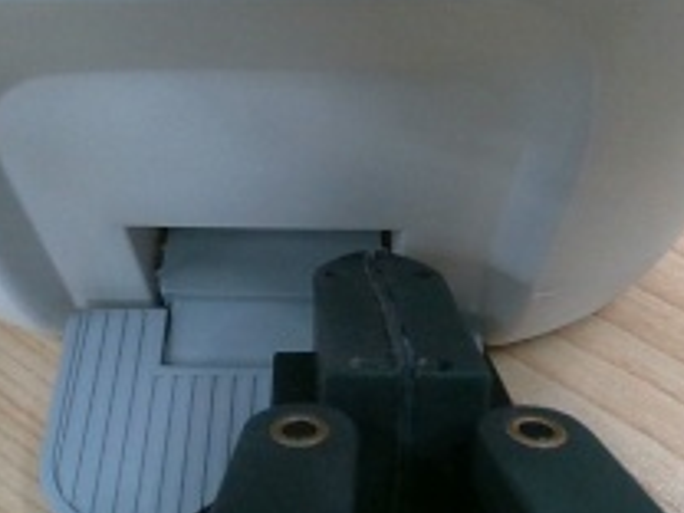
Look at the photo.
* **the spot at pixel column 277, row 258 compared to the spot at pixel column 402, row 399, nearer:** the spot at pixel column 402, row 399
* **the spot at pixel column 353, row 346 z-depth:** 7.6 centimetres
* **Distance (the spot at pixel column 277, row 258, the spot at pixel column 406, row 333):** 3.8 centimetres
